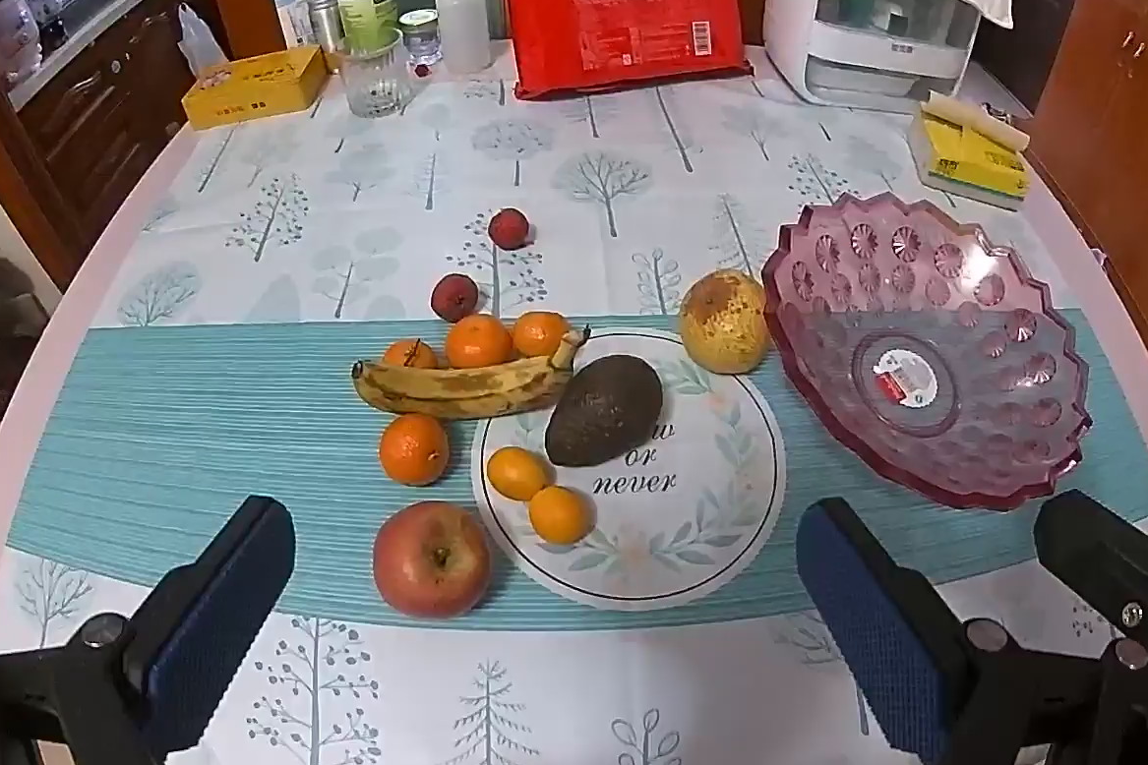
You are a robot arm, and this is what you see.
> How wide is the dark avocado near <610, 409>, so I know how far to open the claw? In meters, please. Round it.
0.08 meters
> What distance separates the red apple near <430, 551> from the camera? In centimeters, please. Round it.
29 centimeters
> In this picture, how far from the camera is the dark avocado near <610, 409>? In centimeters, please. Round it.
35 centimeters
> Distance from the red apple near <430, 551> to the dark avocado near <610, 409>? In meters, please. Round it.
0.13 meters
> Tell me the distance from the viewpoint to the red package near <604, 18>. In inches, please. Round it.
24 inches
